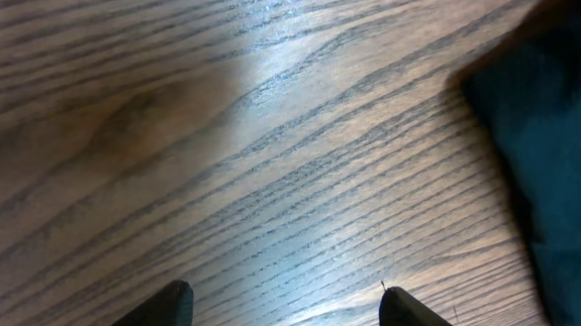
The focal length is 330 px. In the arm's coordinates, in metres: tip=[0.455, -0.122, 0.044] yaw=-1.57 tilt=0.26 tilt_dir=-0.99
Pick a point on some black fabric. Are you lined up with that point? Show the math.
Black fabric: pixel (538, 95)
Where the gripper would land: (261, 226)
Error right in the image ≈ 0.120 m
Error up in the image ≈ 0.055 m
Image right, in the arm's axes = (cos(yaw), sin(yaw)) = (cos(-1.57), sin(-1.57)) = (0.001, -1.000)
Image up, in the arm's axes = (-sin(yaw), cos(yaw)) = (1.000, 0.001)
Move = error right * image right + error up * image up = 0.120 * (0.001, -1.000) + 0.055 * (1.000, 0.001) = (0.055, -0.120) m
New position = tip + move = (0.455, -0.122) + (0.055, -0.120) = (0.510, -0.242) m
Distance to move = sqrt(0.055^2 + (-0.120)^2) = 0.132 m
Lined up (within 0.02 m)? 0.132 >= 0.02, so no
